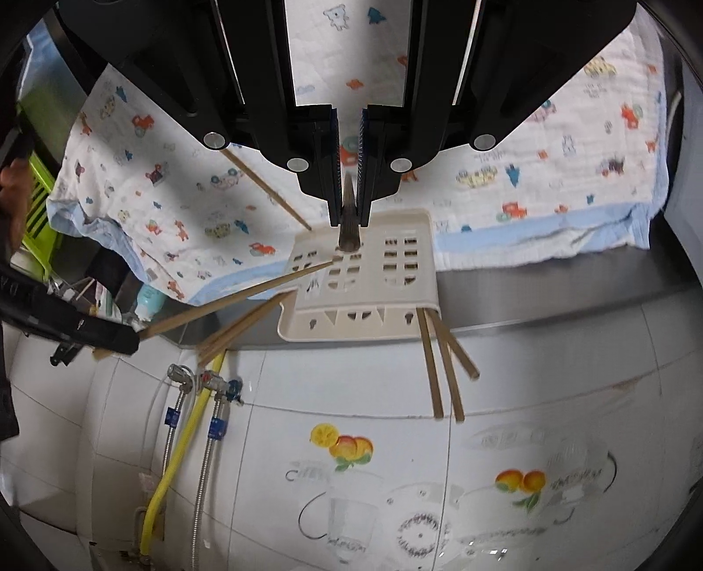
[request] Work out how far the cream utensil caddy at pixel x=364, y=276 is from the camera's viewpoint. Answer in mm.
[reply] Around 283 millimeters.
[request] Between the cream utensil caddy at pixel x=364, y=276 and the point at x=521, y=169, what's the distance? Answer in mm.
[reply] Looks like 224 millimeters.
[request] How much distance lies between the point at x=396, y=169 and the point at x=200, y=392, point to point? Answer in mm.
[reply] I get 586 millimeters.
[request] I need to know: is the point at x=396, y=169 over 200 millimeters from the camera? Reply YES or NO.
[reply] NO
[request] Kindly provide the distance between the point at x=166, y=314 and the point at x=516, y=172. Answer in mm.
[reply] 751 millimeters
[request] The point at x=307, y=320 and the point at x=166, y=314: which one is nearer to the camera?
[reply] I'd say the point at x=307, y=320.
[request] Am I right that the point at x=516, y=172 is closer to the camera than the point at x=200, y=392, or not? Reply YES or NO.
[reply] YES
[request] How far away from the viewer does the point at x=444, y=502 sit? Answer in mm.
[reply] Estimated at 231 millimeters.
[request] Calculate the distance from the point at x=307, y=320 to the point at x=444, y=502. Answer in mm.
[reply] Straight line: 297 millimeters.
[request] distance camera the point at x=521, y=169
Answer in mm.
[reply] The camera is 242 millimeters from the point at x=521, y=169.
